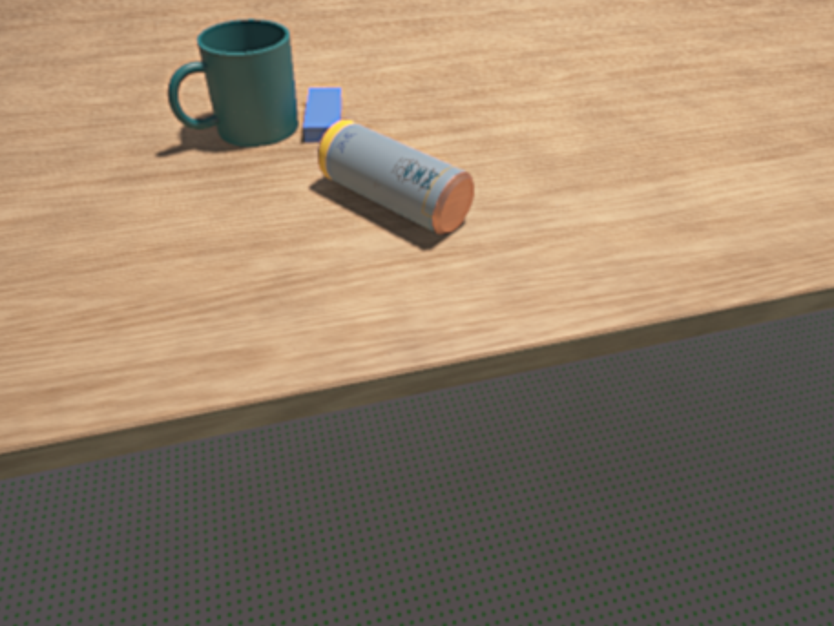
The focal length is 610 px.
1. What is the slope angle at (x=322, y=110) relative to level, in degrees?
0
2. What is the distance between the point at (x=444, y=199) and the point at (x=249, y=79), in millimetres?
222
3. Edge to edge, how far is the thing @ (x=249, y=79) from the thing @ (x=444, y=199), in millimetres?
79
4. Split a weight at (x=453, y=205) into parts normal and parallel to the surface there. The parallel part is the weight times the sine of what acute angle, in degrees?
89
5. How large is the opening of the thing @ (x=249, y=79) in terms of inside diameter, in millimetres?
77
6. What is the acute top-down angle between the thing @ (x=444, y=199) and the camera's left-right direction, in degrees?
39
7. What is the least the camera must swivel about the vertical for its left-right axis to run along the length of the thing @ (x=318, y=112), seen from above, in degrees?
86
